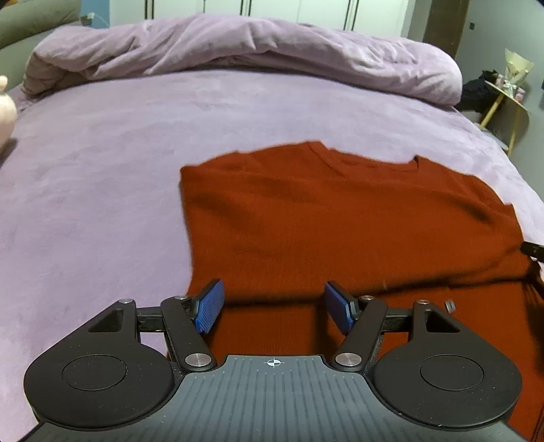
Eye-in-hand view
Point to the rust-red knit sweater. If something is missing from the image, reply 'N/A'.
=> <340, 221>
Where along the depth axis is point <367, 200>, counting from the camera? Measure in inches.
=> 9.3
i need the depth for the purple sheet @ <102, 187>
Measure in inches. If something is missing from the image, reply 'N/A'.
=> 9.8
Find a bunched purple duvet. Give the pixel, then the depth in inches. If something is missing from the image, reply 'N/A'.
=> <238, 44>, 22.3 in
